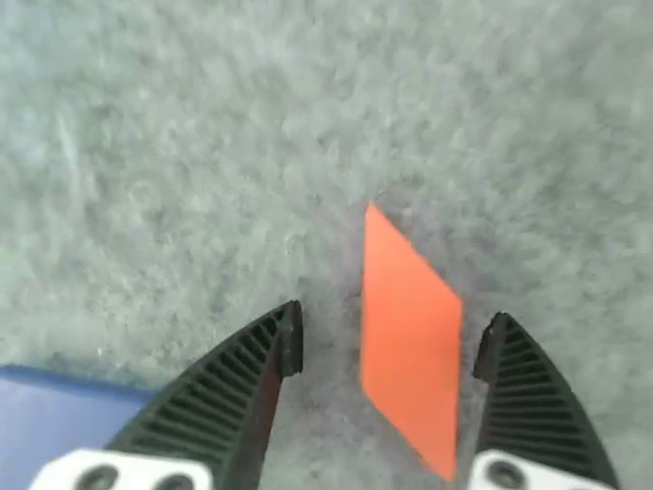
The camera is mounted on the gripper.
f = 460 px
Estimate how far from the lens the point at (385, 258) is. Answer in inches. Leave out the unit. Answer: 4.7
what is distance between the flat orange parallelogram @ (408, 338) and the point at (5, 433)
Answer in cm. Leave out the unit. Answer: 9.9
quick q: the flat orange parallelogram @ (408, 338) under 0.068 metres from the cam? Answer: No
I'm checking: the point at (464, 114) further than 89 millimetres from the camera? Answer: Yes
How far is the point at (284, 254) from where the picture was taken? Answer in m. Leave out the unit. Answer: 0.122
